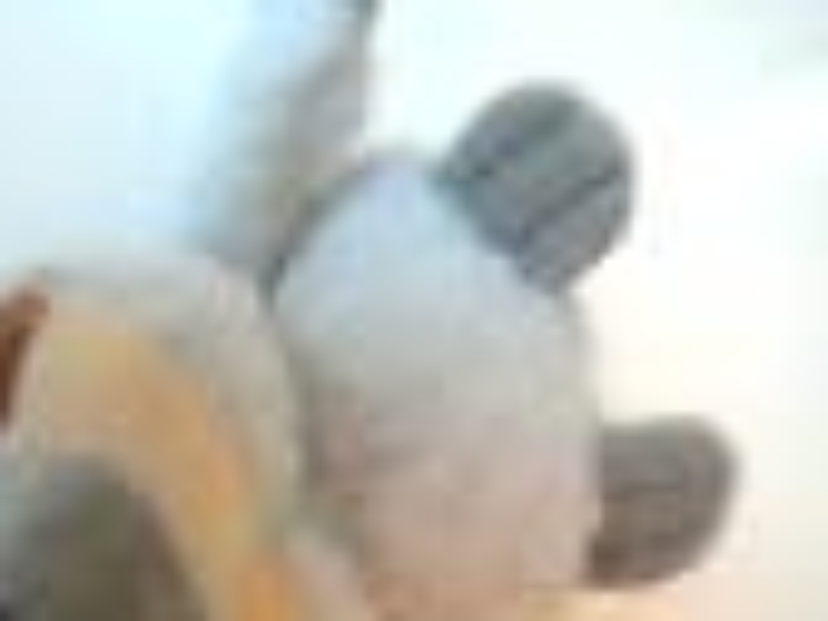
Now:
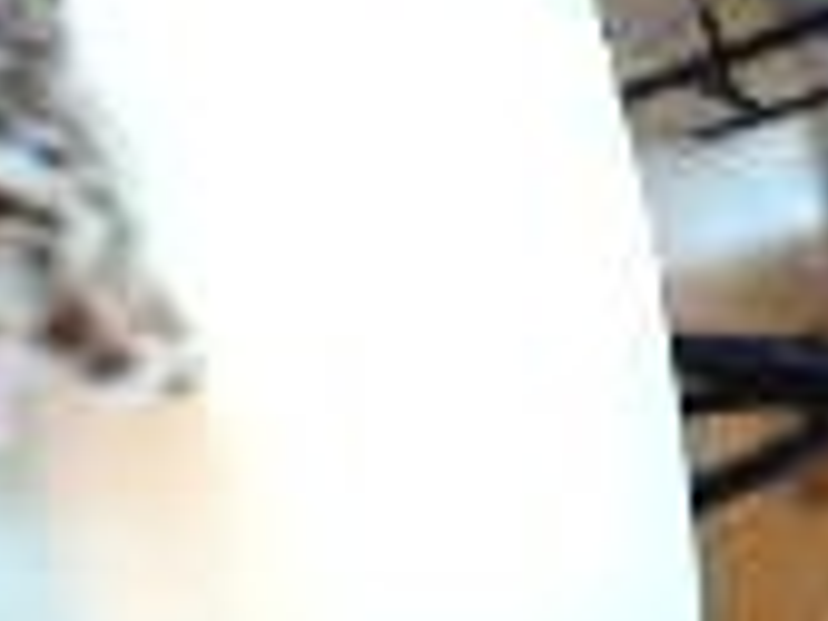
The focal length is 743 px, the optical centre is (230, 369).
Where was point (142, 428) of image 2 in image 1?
out of view
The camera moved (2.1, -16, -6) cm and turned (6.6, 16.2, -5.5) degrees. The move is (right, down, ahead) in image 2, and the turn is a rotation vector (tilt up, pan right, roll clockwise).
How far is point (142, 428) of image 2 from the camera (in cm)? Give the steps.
Same point in image 1: out of view, so can't triangulate
Depth ≈ 23.6 cm
